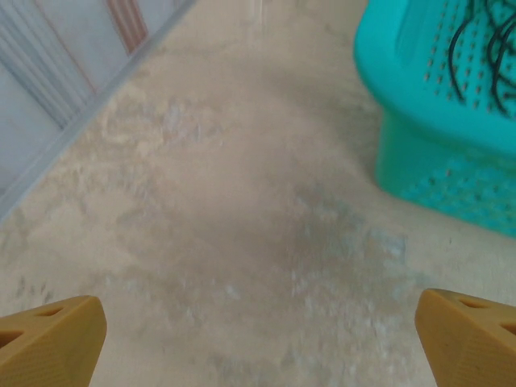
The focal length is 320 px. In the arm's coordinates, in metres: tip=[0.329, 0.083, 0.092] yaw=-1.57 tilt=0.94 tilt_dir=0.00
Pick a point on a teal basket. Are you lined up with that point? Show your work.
Teal basket: at (447, 160)
Where the gripper would land, going straight down: (257, 327)
Error right in the image ≈ 0.076 m
Error up in the image ≈ 0.056 m
Image right, in the arm's axes = (cos(yaw), sin(yaw)) = (cos(-1.57), sin(-1.57)) = (0.001, -1.000)
Image up, in the arm's axes = (-sin(yaw), cos(yaw)) = (1.000, 0.001)
Move = error right · image right + error up · image up = 0.076 · (0.001, -1.000) + 0.056 · (1.000, 0.001) = (0.056, -0.076) m
New position = tip + move = (0.329, 0.083) + (0.056, -0.076) = (0.385, 0.007) m
Distance to move = √(0.056² + (-0.076)²) = 0.094 m
Lined up (within 0.02 m)? 0.094 ≥ 0.02, so no
